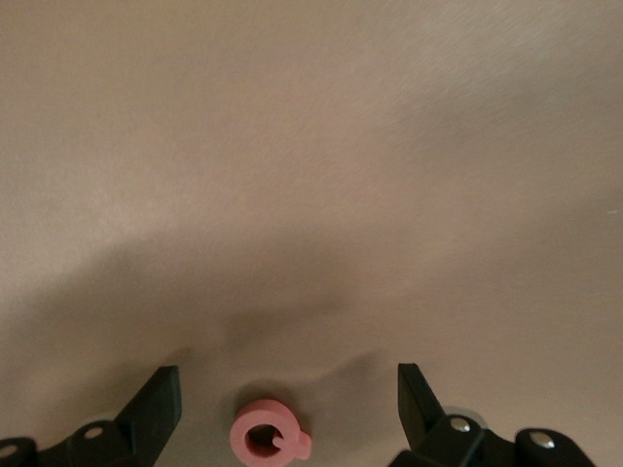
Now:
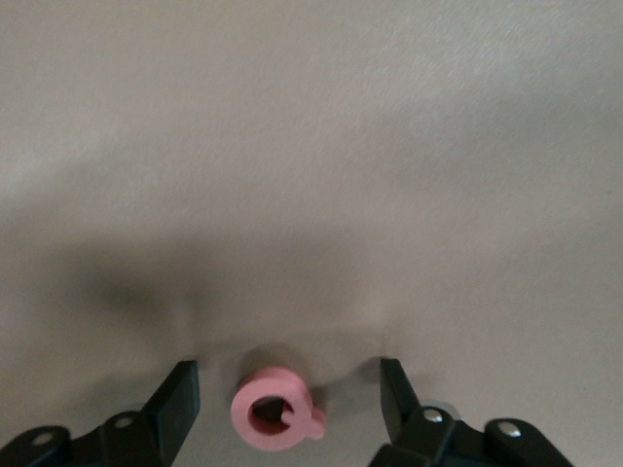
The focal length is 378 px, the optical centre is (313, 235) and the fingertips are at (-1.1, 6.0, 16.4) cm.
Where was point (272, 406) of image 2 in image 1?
[264, 433]
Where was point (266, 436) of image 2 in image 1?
[260, 458]
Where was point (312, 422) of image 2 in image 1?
[300, 445]
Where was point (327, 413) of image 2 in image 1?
[313, 435]
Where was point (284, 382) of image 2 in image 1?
[274, 413]
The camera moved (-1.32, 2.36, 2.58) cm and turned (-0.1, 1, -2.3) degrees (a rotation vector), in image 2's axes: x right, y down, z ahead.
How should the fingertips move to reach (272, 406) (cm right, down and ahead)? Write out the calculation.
Match in image 1: (264, 433)
Lens distortion: small
Corrected for the turn = (264, 433) rotated by (0.1, -1, 2.3) degrees = (249, 430)
Shift in y = 430 − 406 = 24 px
Pixels from centre = 430 − 235 = 195 px
Depth = (focal length × move down − pixels from centre × move ahead) ÷ shift = (378 × 2.36 − 195 × 2.58) ÷ 24 = (892.08 − 503.1) ÷ 24 = 388.98 ÷ 24 = 16.2 cm
Right of the camera = (x − centre x) × depth ÷ focal length = (272 − 313) × 16.2 ÷ 378 = -1.8 cm
Down from the camera = (y − centre y) × depth ÷ focal length = (406 − 235) × 16.2 ÷ 378 = 7.3 cm
From the fingertips = (right, down, depth) − fingertips = (-1.8, 7.3, 16.2) − (-1.1, 6.0, 16.4) = (-0.7, 1.3, -0.2) cm
Is that point where the fingertips would close? maybe
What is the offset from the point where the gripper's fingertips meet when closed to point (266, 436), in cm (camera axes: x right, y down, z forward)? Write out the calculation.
Match in image 1: (260, 458)
Lens distortion: small
Corrected for the turn = (260, 458) rotated by (0.1, -1, 2.3) degrees = (244, 455)
Shift in x = 244 − 266 = -22 px
Pixels from centre = 244 − 313 = -69 px
Depth = (focal length × move right − pixels from centre × move ahead) ÷ shift = (378 × (-1.32) − (-69) × 2.58) ÷ (-22) = (-498.96 − (-178.02)) ÷ (-22) = -320.94 ÷ (-22) = 14.6 cm
Right of the camera = (x − centre x) × depth ÷ focal length = (266 − 313) × 14.6 ÷ 378 = -1.8 cm
Down from the camera = (y − centre y) × depth ÷ focal length = (436 − 235) × 14.6 ÷ 378 = 7.8 cm
From the fingertips = (right, down, depth) − fingertips = (-1.8, 7.8, 14.6) − (-1.1, 6.0, 16.4) = (-0.7, 1.8, -1.8) cm
Is that point where the fingertips would close? maybe
